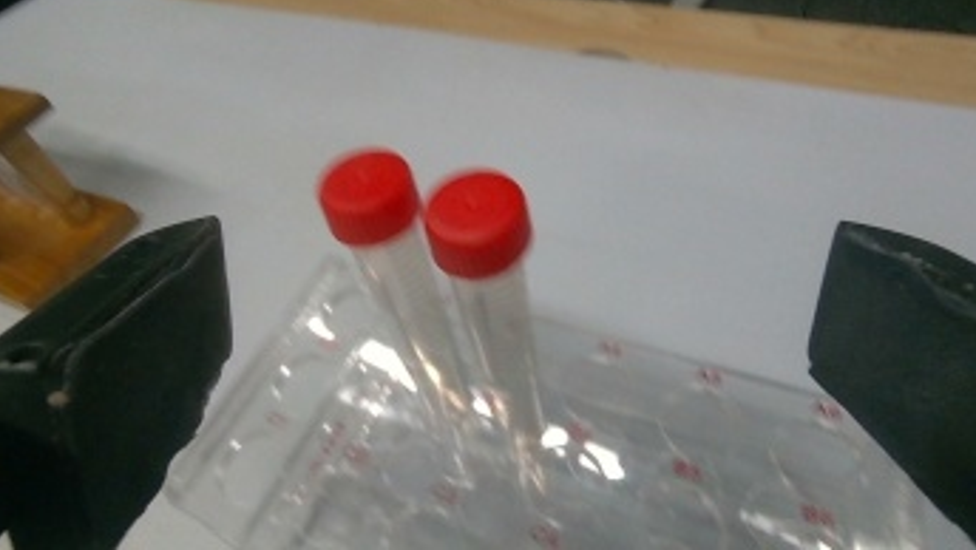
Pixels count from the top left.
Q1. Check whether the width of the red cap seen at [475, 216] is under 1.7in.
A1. yes

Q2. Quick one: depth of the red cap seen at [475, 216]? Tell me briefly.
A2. It's about 4.6in away.

